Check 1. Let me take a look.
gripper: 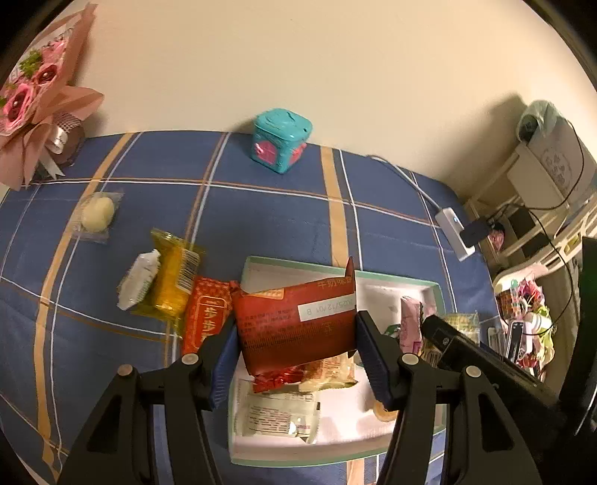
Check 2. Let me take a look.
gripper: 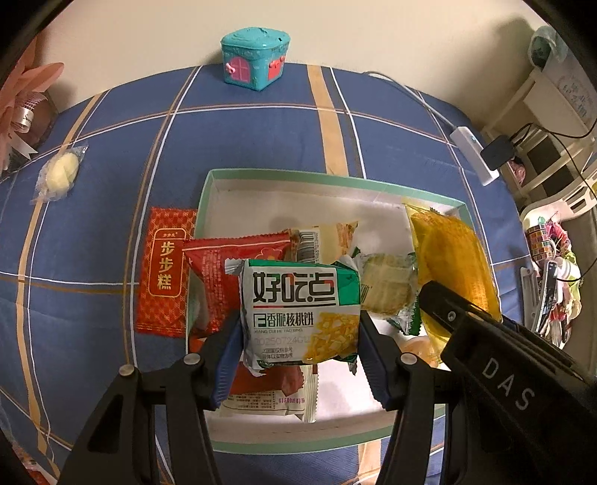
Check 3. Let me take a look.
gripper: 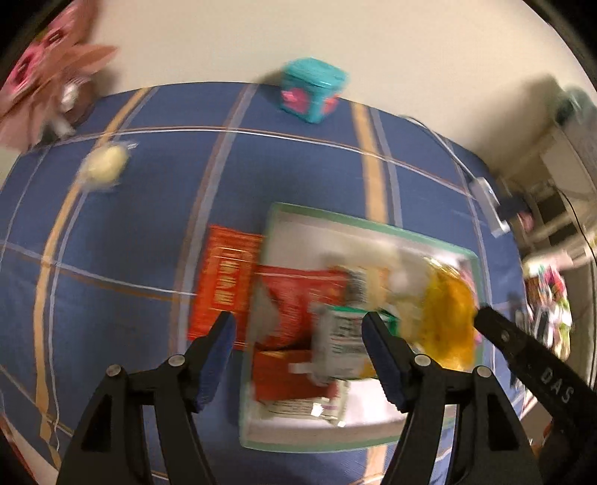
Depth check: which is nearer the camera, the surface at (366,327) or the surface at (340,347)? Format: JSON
{"answer": "surface at (366,327)"}
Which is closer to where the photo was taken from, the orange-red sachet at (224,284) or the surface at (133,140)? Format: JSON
{"answer": "orange-red sachet at (224,284)"}
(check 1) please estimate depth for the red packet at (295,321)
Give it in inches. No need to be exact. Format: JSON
{"answer_in": 4}
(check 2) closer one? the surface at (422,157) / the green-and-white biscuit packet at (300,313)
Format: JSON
{"answer": "green-and-white biscuit packet at (300,313)"}
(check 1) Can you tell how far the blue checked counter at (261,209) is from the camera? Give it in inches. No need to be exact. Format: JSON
{"answer_in": 13}
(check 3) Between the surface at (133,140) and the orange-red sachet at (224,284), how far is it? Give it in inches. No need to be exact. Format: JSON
{"answer_in": 11}
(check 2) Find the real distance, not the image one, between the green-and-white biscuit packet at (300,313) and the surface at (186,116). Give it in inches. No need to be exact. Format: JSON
{"answer_in": 11}
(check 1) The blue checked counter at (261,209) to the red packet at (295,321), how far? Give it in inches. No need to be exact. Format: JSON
{"answer_in": 10}
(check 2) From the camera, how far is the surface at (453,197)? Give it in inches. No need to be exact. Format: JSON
{"answer_in": 10}
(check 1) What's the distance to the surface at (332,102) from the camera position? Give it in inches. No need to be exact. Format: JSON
{"answer_in": 14}
